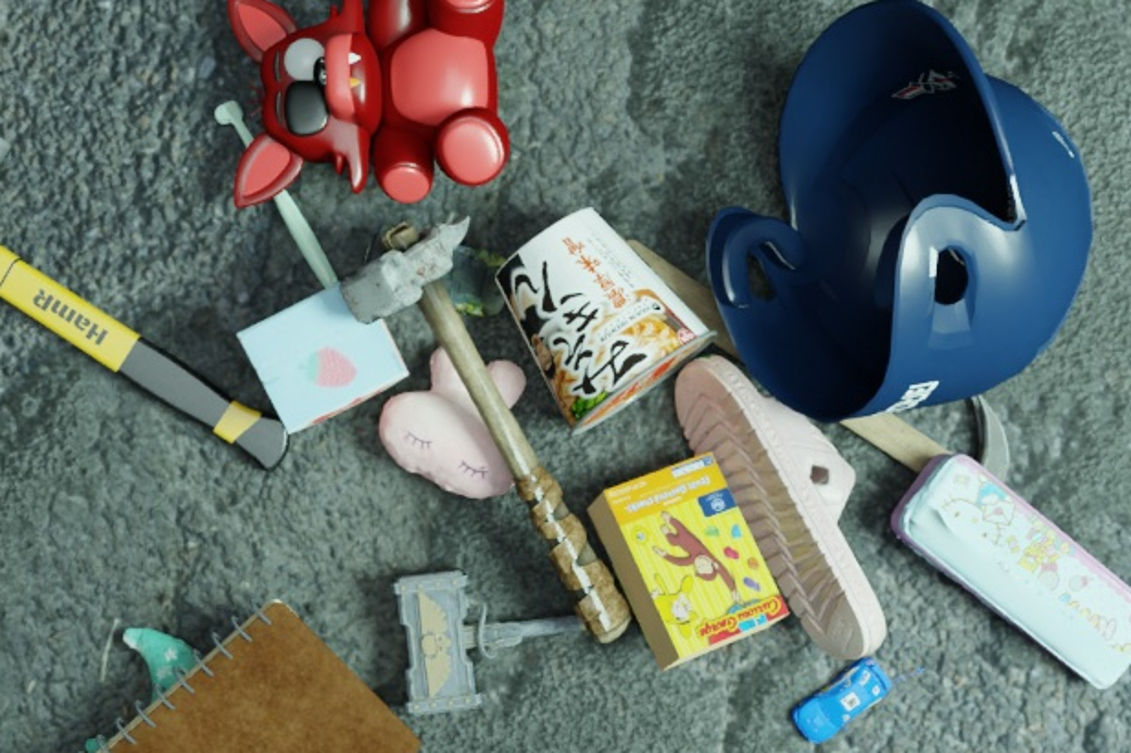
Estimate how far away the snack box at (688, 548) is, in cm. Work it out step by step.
Edge pixels: (643, 475), (724, 646)
Real size ≈ 13.3 cm
Apparent size = √((724 - 643)² + (646 - 475)²) = 189 px
Focal length ≈ 1680 px
Distance = focal length · real size / apparent size = 1680 · 13.3 / 189 = 118.2 cm
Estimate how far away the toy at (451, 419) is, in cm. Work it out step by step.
Edge pixels: (445, 350), (446, 491)
Real size ≈ 10.0 cm
Apparent size = √((446 - 445)² + (491 - 350)²) = 141 px
Distance = focal length · real size / apparent size = 1680 · 10.0 / 141 = 119.1 cm
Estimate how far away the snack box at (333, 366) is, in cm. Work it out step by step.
Edge pixels: (263, 388), (386, 325)
Real size ≈ 9.7 cm
Apparent size = √((386 - 263)² + (388 - 325)²) = 138 px
Distance = focal length · real size / apparent size = 1680 · 9.7 / 138 = 118.1 cm
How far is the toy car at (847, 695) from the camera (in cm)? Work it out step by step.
Edge pixels: (799, 732), (884, 670)
Real size ≈ 7.6 cm
Apparent size = √((884 - 799)² + (732 - 670)²) = 105 px
Distance = focal length · real size / apparent size = 1680 · 7.6 / 105 = 121.6 cm
